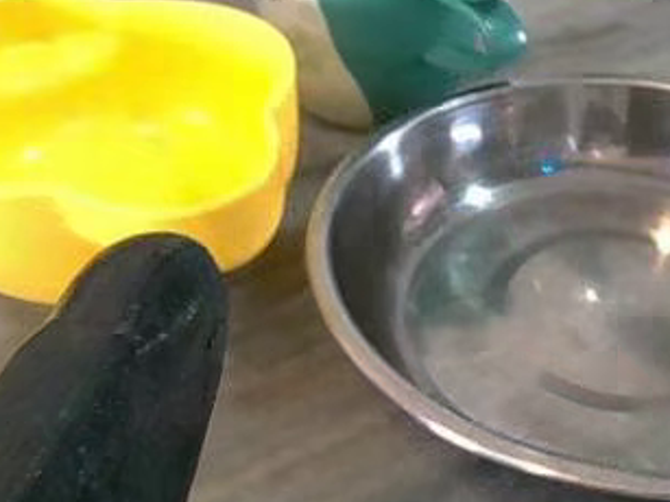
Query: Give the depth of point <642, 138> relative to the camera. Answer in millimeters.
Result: 262 mm.
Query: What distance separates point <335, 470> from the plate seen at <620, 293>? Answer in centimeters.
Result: 9.2 cm.
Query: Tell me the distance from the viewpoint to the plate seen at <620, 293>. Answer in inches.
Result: 9.2 in.
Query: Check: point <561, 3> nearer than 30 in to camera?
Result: Yes.
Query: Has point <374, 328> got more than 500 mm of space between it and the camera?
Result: No.
